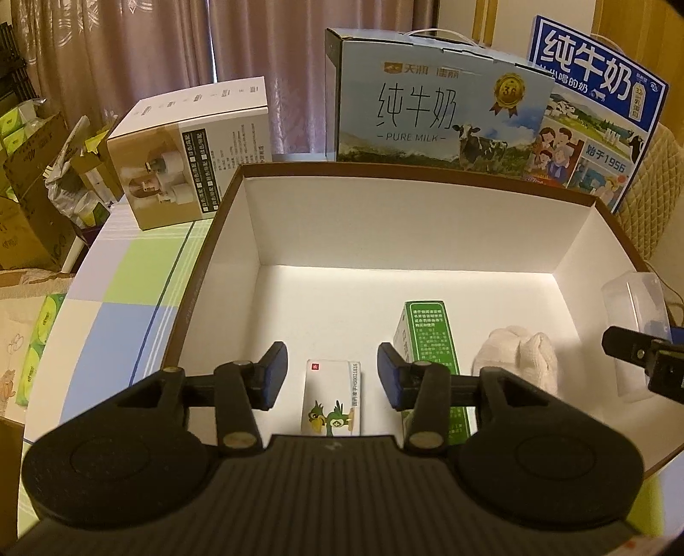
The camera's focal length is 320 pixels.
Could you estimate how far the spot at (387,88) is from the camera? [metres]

0.285 m.

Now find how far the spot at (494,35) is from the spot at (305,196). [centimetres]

76.3 cm.

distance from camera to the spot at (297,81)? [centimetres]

111.1 cm.

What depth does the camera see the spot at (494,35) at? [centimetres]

57.2 cm.

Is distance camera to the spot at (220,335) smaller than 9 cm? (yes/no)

No.

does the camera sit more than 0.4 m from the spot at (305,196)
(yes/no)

No.

